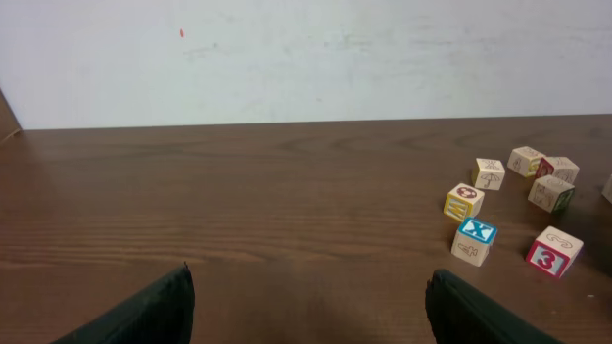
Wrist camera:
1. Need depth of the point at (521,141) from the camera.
It's 515 millimetres away.
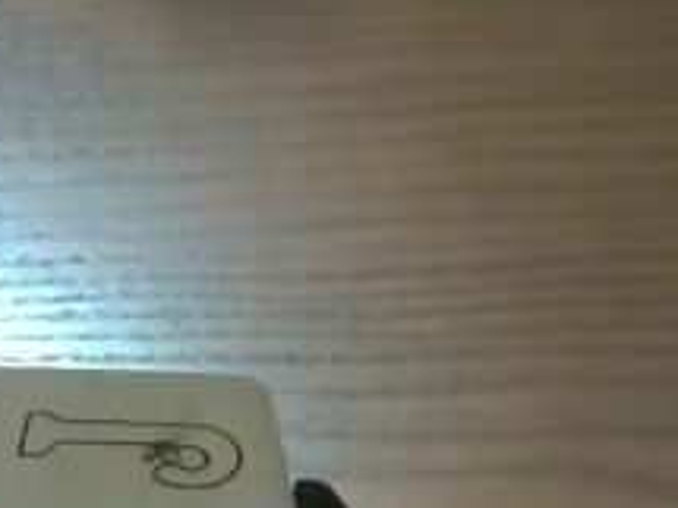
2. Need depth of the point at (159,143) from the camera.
It's 188 millimetres away.
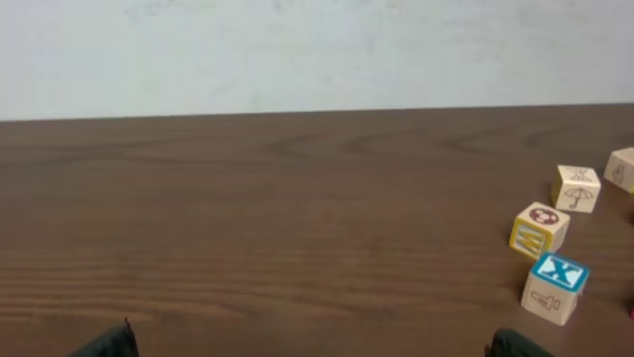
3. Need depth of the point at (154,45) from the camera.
It's 565 millimetres away.
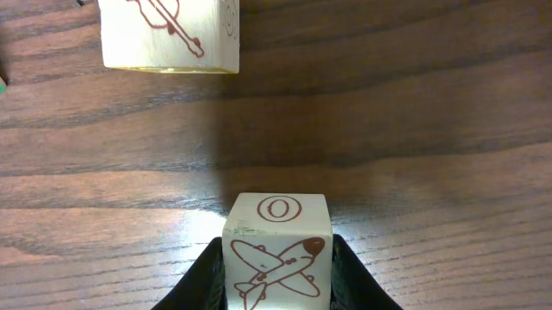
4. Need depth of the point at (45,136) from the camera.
It's 109 millimetres away.
